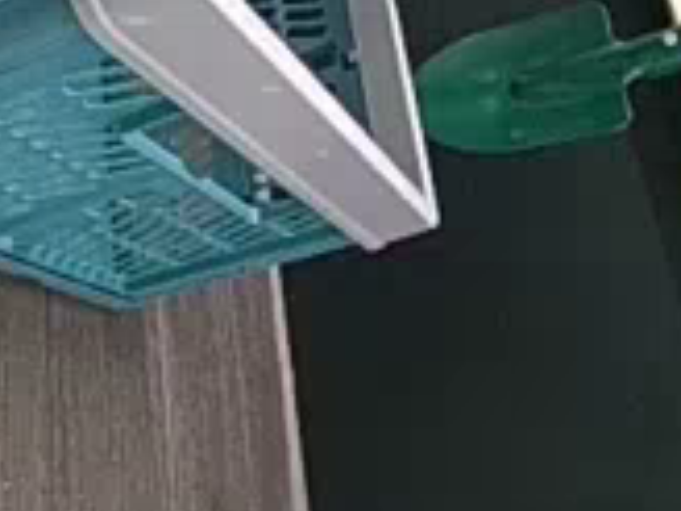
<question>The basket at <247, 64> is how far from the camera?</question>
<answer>About 8.6 inches.</answer>
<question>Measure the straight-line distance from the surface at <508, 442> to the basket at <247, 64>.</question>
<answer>About 12.9 inches.</answer>
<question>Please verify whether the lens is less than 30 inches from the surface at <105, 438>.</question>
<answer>Yes.</answer>
